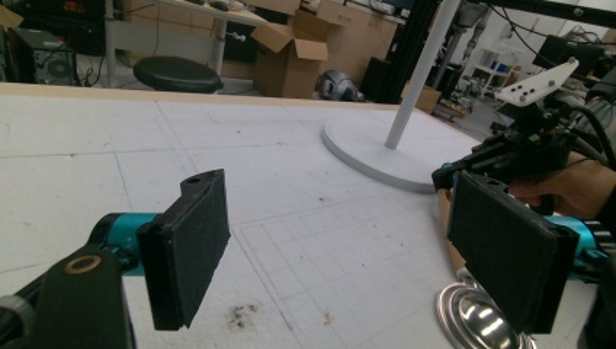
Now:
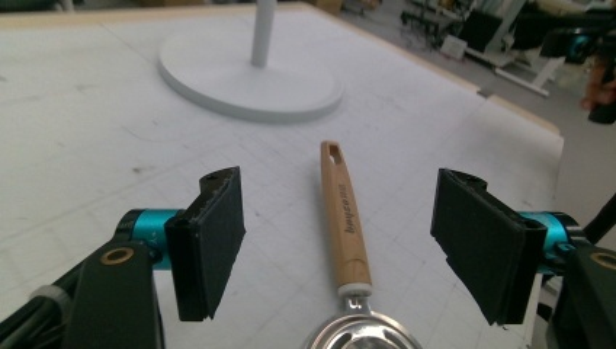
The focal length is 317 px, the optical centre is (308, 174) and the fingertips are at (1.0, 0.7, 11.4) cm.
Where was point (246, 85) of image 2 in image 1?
[383, 159]
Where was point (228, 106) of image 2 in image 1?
[375, 171]
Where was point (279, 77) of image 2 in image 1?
[405, 158]
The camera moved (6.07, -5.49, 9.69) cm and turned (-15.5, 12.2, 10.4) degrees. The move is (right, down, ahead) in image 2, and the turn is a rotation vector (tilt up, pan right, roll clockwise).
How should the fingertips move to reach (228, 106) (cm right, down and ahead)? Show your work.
Match in image 1: (375, 171)
Lens distortion: small
With the camera's turn undone = (375, 171) rotated by (15.5, -12.2, -10.4) degrees = (298, 78)
Disparity in x = 298 - 228 = 70 px
Pixels from centre = 298 - 308 = -10 px
Depth = (focal length * move right - pixels from centre * move ahead) / disparity = (317 * 6.07 - (-10) * 9.69) / 70 = (1924.19 - (-96.9)) / 70 = 2021.09 / 70 = 28.9 cm
Right of the camera = (x - centre x) * depth / focal length = (228 - 308) * 28.9 / 317 = -7.3 cm
Down from the camera = (y - centre y) * depth / focal length = (106 - 174) * 28.9 / 317 = -6.2 cm
Offset = (right, down, depth) - fingertips = (-7.3, -6.2, 28.9) - (1.0, 0.7, 11.4) = (-8.3, -6.9, 17.5) cm
Would closing now pinch that exact spot? no
